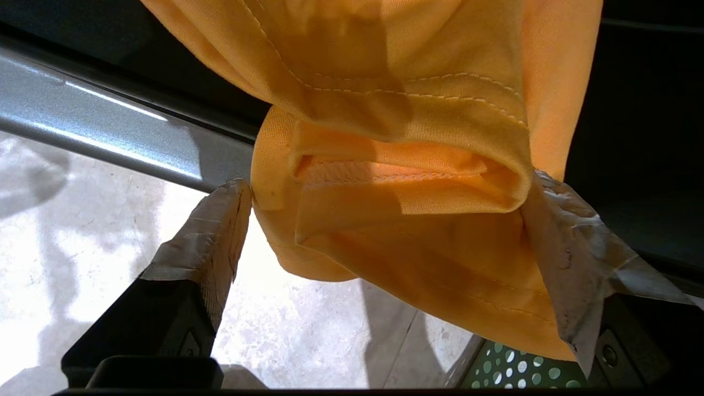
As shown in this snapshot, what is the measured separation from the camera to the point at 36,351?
0.45m

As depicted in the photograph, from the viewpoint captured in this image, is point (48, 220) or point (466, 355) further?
point (466, 355)

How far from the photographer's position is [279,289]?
0.51m

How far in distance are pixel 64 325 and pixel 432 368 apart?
0.54 metres

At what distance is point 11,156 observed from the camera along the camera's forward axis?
0.42 m

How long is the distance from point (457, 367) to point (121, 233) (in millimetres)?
552

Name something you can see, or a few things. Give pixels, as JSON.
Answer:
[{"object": "hanging yellow-orange cloth", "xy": [407, 138]}]

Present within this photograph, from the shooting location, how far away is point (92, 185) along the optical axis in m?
0.44

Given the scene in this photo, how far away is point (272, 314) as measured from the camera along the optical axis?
51.2 cm

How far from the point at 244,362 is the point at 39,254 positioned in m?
0.30

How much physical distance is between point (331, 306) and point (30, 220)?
400 millimetres

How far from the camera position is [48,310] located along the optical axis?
44.8cm

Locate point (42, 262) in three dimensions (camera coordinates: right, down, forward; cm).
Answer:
(-39.0, 7.8, 43.9)

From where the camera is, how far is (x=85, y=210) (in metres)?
0.44

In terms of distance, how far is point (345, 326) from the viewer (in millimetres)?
540

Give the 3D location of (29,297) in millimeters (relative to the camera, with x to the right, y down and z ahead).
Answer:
(-408, 123, 441)
